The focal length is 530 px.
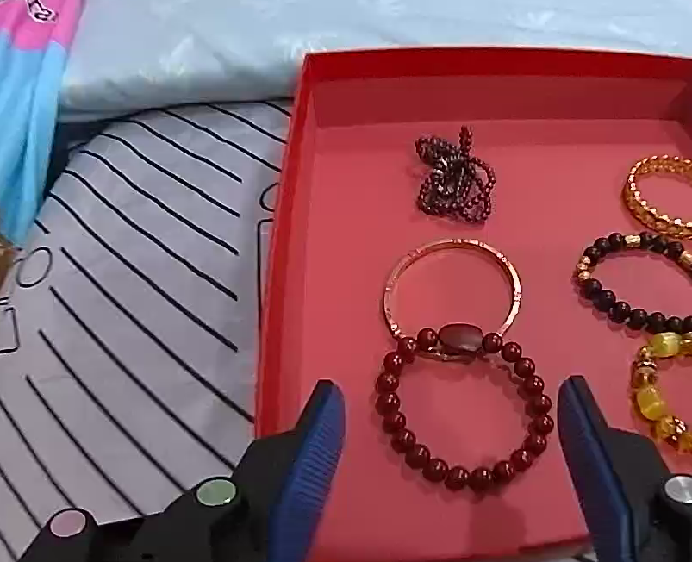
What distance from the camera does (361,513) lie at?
6.38 inches

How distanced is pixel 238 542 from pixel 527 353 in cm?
14.6

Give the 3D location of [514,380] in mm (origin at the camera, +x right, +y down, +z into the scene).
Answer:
(61, 37, 186)

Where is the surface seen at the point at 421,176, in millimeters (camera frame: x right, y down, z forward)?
(37, -53, 261)

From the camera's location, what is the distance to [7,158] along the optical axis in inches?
10.78

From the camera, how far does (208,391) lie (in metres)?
0.198

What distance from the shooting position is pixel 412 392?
0.188 m

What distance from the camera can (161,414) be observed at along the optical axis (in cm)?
19.3

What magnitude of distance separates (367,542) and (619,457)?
0.100 m

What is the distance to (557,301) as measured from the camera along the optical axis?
206mm

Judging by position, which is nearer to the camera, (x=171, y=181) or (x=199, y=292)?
(x=199, y=292)

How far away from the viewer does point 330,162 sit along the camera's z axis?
0.272 m

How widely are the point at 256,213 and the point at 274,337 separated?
0.109m

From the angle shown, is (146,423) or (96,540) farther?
(146,423)

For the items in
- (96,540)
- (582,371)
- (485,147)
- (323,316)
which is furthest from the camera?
(485,147)

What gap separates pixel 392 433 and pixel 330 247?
91mm

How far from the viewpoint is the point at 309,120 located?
26.7cm

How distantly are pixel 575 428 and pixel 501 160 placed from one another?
0.627 ft

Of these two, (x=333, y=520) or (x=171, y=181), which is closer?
(x=333, y=520)

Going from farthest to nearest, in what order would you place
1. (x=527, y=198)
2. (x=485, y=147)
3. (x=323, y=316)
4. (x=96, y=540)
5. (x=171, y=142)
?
(x=171, y=142) > (x=485, y=147) > (x=527, y=198) > (x=323, y=316) > (x=96, y=540)

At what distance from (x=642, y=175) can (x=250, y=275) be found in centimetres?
20.7

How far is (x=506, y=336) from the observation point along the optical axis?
19.8 centimetres

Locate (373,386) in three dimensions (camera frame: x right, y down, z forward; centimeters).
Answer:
(0.9, 3.8, 19.1)
